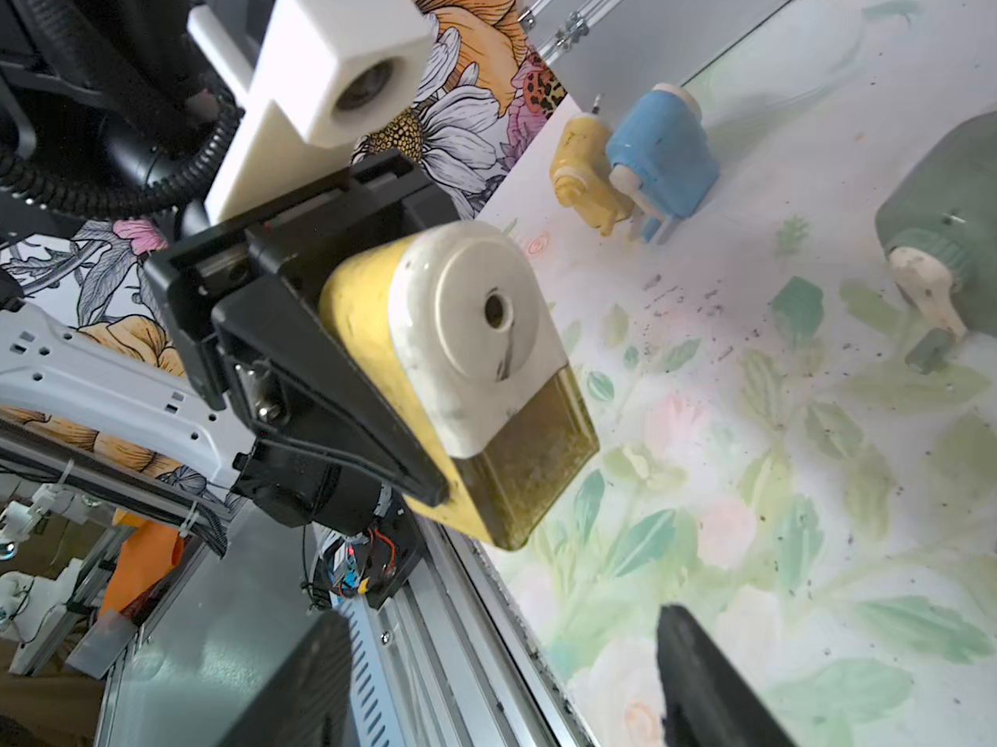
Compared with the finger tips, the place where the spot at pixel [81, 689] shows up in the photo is lower.
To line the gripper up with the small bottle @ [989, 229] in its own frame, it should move 19.7 cm right and 2.5 cm up.
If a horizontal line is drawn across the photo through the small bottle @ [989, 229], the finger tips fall below it.
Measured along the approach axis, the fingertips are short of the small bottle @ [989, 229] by 14.8 cm.
